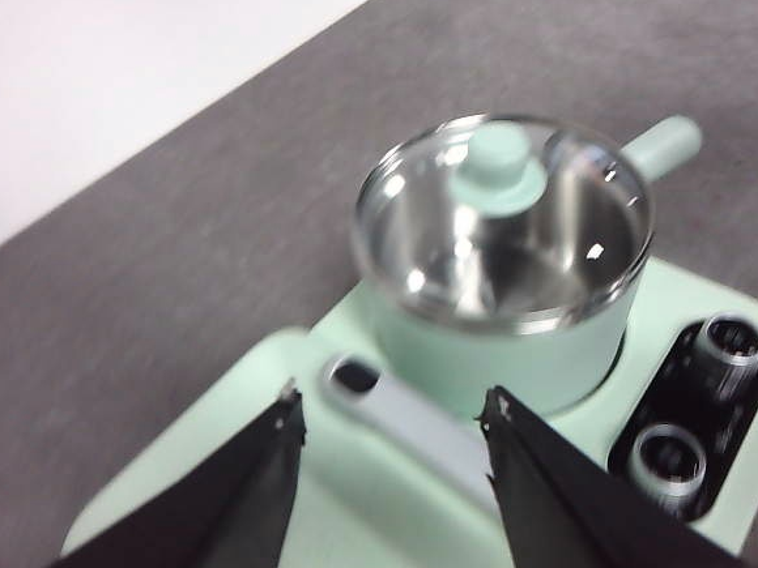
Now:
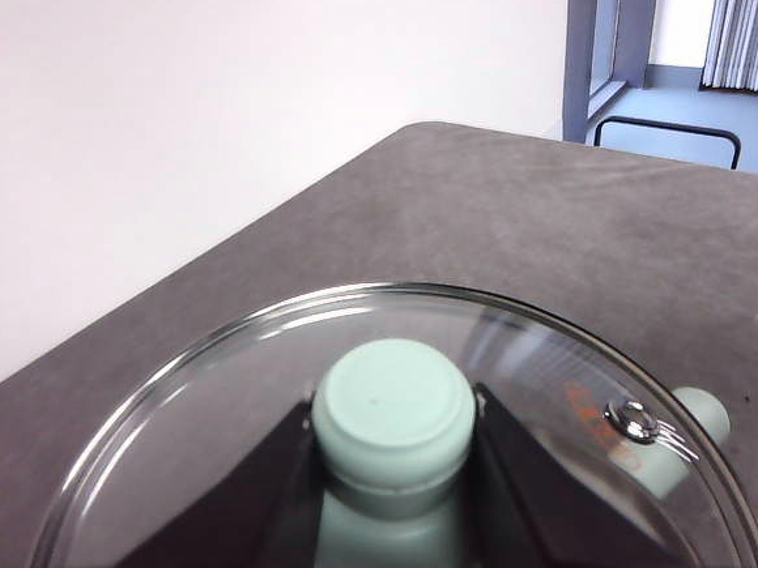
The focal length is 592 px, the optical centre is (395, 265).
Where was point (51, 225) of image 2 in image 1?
[162, 23]
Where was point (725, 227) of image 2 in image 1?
[757, 28]
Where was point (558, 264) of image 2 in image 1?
[596, 61]
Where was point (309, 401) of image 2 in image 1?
on the gripper
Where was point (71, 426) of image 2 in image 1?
[196, 184]
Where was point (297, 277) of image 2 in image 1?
[363, 77]
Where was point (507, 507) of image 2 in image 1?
on the gripper
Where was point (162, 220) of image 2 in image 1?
[247, 24]
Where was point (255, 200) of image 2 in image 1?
[323, 10]
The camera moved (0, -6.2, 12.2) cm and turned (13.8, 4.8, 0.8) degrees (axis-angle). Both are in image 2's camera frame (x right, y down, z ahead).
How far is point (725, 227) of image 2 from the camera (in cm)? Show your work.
In image 1: (757, 28)
Lens distortion: small
Without the rotation = (757, 28) rotated by (-13.8, -4.8, -0.8) degrees = (670, 184)
Disparity in x = 670 − 725 = -55 px
Pixels from centre = 670 − 395 = 275 px
Depth = (focal length × move right − pixels from centre × move ahead) / disparity = (592 × 0 − 275 × 12.2) / (-55) = (0 − 3355) / (-55) = -3355 / (-55) = 61.0 cm
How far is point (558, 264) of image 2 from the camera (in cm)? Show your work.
In image 1: (596, 61)
Lens distortion: small
Without the rotation = (596, 61) rotated by (-13.8, -4.8, -0.8) degrees = (532, 212)
Disparity in y = 212 − 264 = -52 px
Pixels from centre = 212 − 265 = -53 px
Depth = (focal length × move down − pixels from centre × move ahead) / disparity = (592 × (-6.2) − (-53) × 12.2) / (-52) = (-3670.4 − (-646.6)) / (-52) = -3023.8 / (-52) = 58.2 cm
